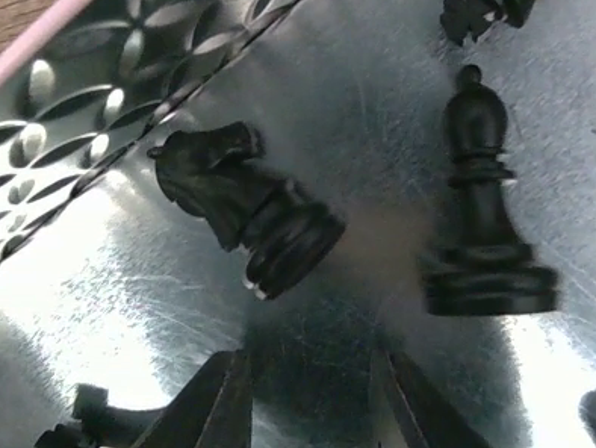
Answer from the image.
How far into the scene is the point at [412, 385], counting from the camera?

8.1 centimeters

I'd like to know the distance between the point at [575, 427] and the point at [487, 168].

4.6 centimeters

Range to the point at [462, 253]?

8.8 centimeters

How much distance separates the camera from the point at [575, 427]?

9.8 centimeters

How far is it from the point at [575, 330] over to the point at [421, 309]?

2.5 centimeters

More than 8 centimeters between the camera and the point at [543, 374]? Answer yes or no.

yes

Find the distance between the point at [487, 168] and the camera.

8.7 centimeters

